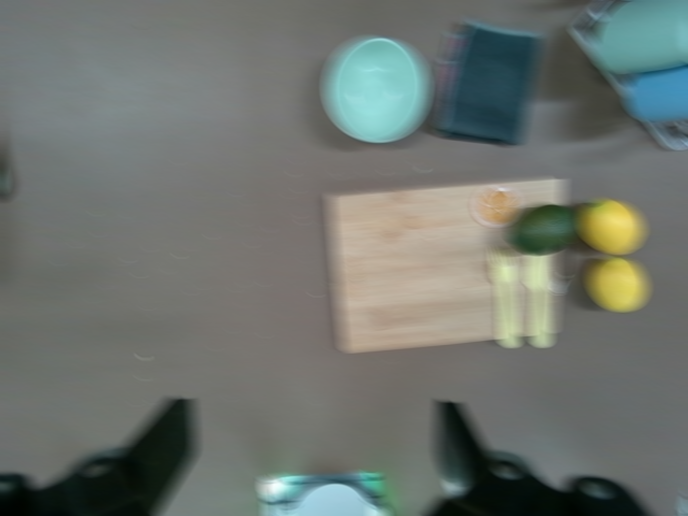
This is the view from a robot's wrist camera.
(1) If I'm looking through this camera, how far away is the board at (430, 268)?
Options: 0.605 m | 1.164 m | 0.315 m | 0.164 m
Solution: 0.605 m
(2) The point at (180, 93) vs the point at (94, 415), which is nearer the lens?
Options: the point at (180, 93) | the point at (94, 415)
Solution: the point at (180, 93)
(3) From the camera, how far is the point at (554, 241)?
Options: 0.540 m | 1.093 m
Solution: 0.540 m
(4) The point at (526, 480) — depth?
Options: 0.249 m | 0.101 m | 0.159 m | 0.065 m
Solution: 0.101 m
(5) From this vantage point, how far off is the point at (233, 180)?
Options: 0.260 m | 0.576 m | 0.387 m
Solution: 0.576 m
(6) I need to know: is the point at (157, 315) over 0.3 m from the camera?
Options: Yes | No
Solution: Yes
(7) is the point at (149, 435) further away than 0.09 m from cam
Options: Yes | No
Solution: Yes
